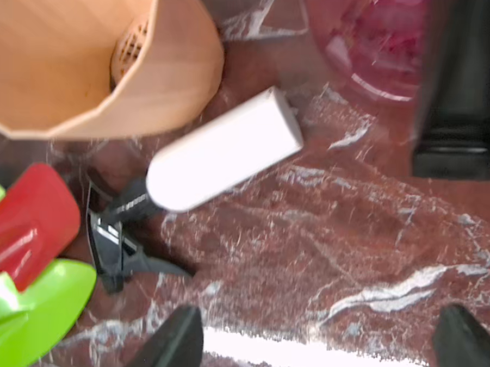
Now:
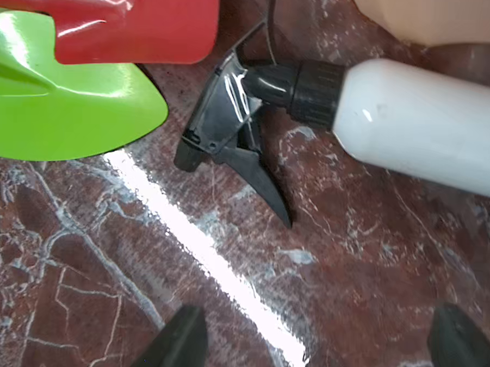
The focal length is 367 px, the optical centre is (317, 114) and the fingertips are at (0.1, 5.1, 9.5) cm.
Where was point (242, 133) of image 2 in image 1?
[125, 247]
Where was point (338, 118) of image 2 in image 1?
[155, 199]
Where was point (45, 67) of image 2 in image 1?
[19, 300]
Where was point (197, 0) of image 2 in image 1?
[61, 201]
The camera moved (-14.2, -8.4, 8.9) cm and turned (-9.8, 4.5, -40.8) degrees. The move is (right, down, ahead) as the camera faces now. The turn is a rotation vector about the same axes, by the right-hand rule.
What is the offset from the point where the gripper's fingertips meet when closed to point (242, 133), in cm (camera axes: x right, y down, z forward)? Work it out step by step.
In image 1: (125, 247)
Lens distortion: small
Without the rotation = (125, 247) rotated by (9.8, -4.5, 40.8) degrees = (71, 19)
Shift in x = 71 - 242 = -171 px
Pixels from centre = 71 - 317 = -246 px
Depth = (focal length · move right - pixels from centre · move ahead) / shift = (367 · (-14.2) - (-246) · 8.9) / (-171) = (-5211.4 - (-2189.4)) / (-171) = -3022 / (-171) = 17.7 cm
Right of the camera = (x - centre x) · depth / focal length = (242 - 317) · 17.7 / 367 = -3.6 cm
Down from the camera = (y - centre y) · depth / focal length = (133 - 114) · 17.7 / 367 = 0.9 cm
Offset = (right, down, depth) - fingertips = (-3.6, 0.9, 17.7) - (0.1, 5.1, 9.5) = (-3.7, -4.2, 8.2) cm
Would closing now pinch that exact spot? no
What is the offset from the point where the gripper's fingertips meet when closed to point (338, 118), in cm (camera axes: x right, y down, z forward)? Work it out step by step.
In image 1: (155, 199)
Lens distortion: small
Without the rotation = (155, 199) rotated by (9.8, -4.5, 40.8) degrees = (126, 1)
Shift in x = 126 - 338 = -212 px
Pixels from centre = 126 - 317 = -191 px
Depth = (focal length · move right - pixels from centre · move ahead) / shift = (367 · (-14.2) - (-191) · 8.9) / (-212) = (-5211.4 - (-1699.9)) / (-212) = -3511.5 / (-212) = 16.6 cm
Right of the camera = (x - centre x) · depth / focal length = (338 - 317) · 16.6 / 367 = 0.9 cm
Down from the camera = (y - centre y) · depth / focal length = (118 - 114) · 16.6 / 367 = 0.2 cm
Offset = (right, down, depth) - fingertips = (0.9, 0.2, 16.6) - (0.1, 5.1, 9.5) = (0.8, -4.9, 7.1) cm
Would closing now pinch that exact spot? no
